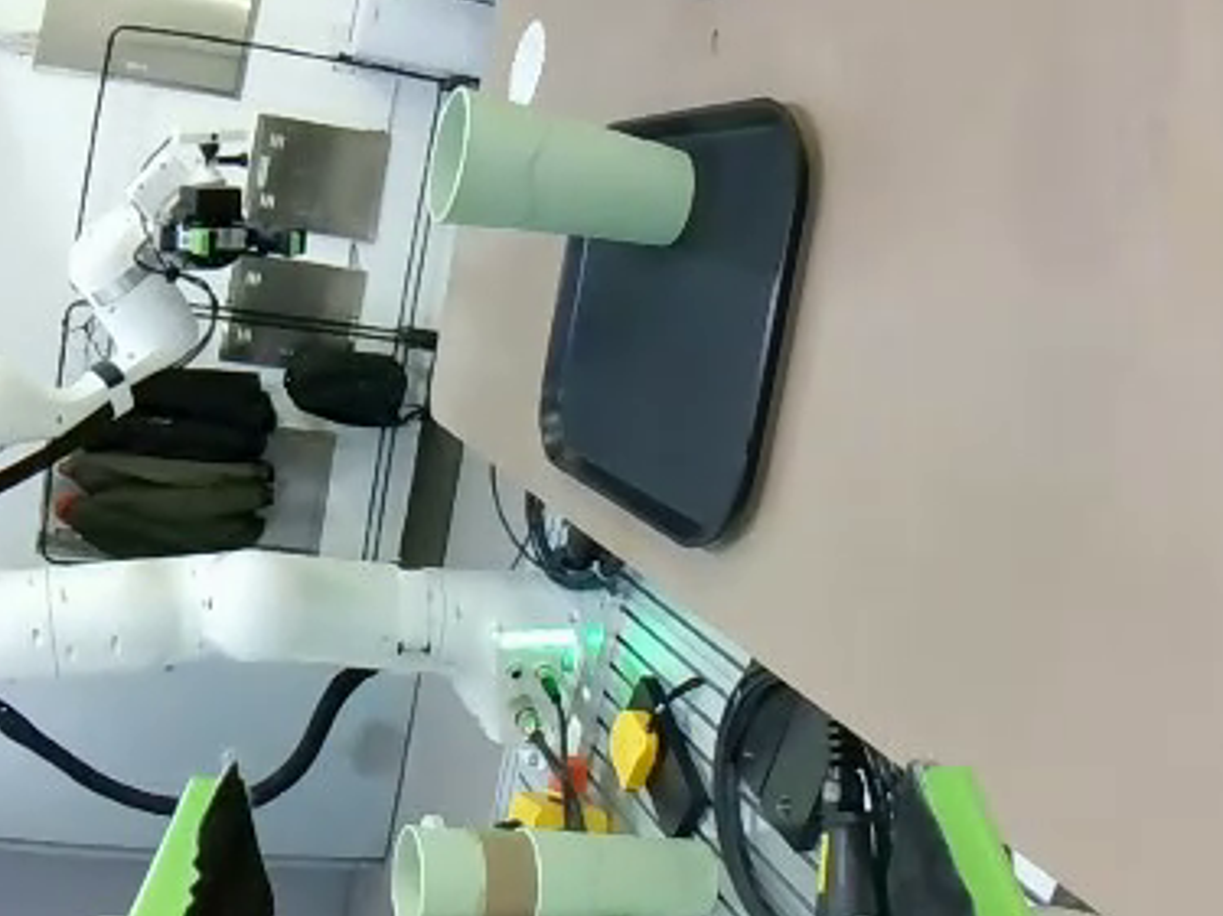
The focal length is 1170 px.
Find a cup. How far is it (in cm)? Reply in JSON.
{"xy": [516, 167], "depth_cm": 68.9}
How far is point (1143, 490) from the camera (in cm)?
38.1
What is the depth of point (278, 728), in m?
4.335
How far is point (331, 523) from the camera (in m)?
4.660
